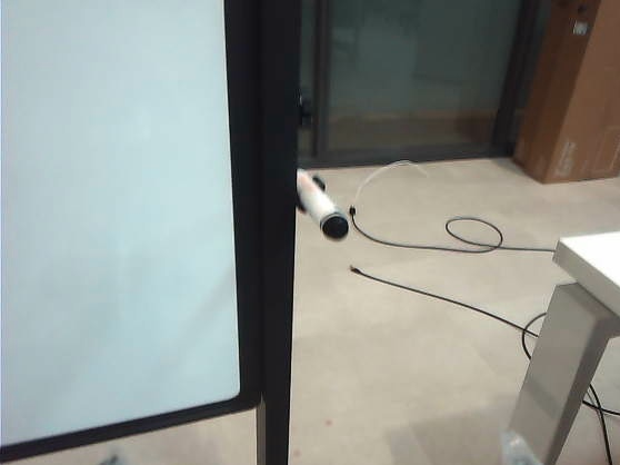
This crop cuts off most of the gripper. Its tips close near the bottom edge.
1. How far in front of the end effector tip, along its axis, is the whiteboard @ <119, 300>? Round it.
19 cm
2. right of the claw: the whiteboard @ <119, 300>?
Nope
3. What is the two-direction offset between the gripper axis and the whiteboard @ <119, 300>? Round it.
14 cm to the left, 10 cm down
